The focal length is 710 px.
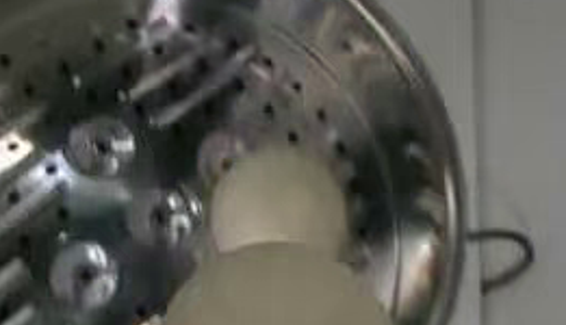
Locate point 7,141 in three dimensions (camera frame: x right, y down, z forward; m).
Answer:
(-0.153, -0.011, 0.386)

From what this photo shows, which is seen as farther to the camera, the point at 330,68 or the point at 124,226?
the point at 330,68

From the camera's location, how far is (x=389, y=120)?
16.01 inches

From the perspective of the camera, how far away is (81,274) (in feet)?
1.214

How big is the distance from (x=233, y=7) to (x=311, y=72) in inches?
2.42

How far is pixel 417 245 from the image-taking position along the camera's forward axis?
1.241 ft

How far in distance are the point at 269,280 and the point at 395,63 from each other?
0.624 ft

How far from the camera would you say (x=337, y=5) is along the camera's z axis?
1.304ft

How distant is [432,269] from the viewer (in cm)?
35.8

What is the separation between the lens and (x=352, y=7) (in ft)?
1.285

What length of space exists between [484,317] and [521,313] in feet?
0.113

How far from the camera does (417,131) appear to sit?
0.384 meters

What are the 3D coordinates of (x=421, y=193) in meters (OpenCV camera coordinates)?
(0.073, 0.017, 0.381)

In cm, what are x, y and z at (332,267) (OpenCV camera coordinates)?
(1.6, 3.5, 23.7)

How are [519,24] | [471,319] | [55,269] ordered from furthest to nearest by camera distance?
[519,24], [471,319], [55,269]

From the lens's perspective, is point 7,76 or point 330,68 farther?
point 330,68

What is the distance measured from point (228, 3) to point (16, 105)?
13.8cm

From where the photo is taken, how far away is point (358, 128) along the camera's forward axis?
0.433m

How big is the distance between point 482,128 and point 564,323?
18.2 cm

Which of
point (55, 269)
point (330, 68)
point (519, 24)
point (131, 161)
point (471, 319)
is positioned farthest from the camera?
point (519, 24)

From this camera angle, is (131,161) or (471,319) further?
(471,319)

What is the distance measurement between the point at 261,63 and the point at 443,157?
133 mm

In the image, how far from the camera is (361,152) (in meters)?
0.431
